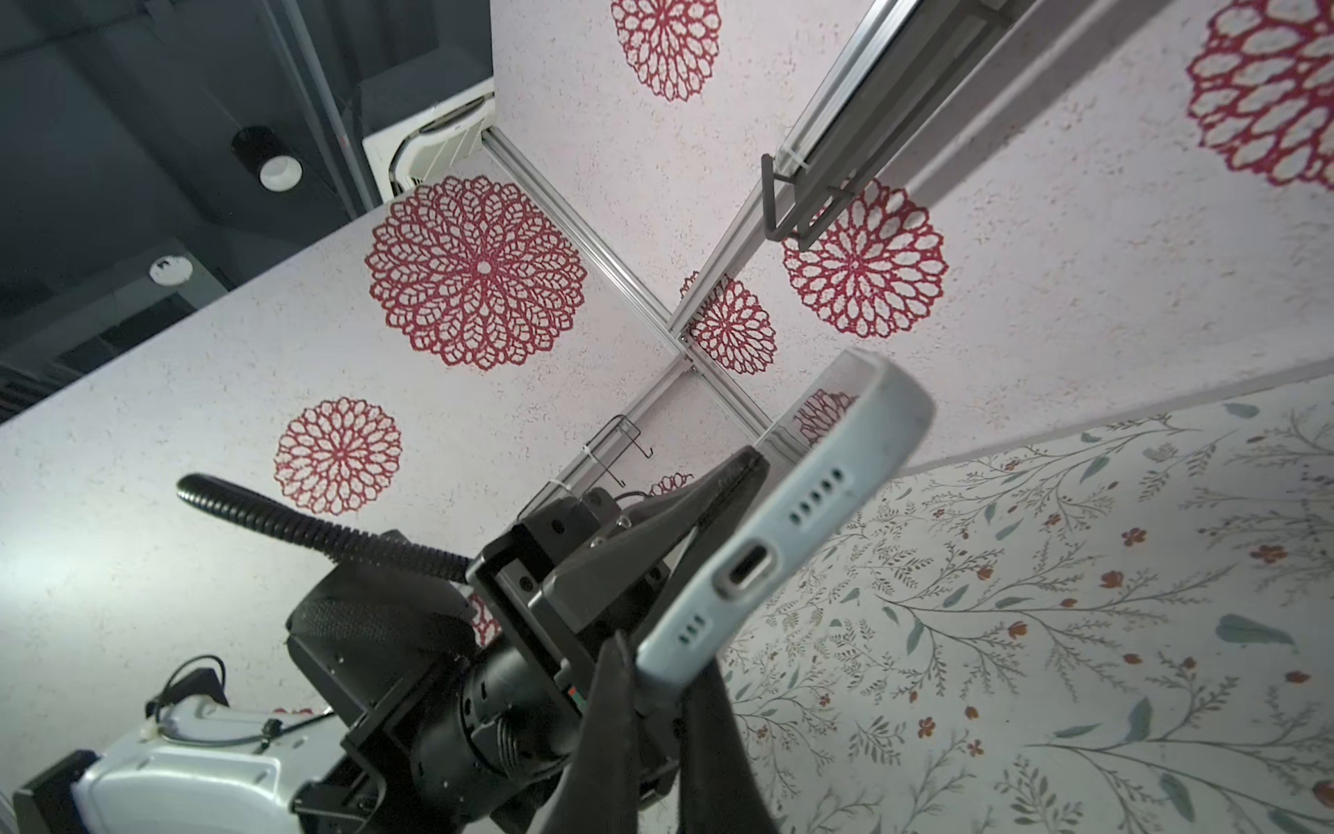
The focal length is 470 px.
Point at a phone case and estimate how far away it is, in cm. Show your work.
Location: (779, 533)
Edges: (654, 704), (905, 370)
Span in the image = √((905 - 654)² + (704 - 370)²) = 418 px
True span ≈ 6.9 cm
Distance from the camera = focal length × true span / span in the image = 470 × 6.9 / 418 = 7.8 cm
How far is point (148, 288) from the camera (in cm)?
208.6
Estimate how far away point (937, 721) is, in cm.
37.6
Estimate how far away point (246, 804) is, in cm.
22.9
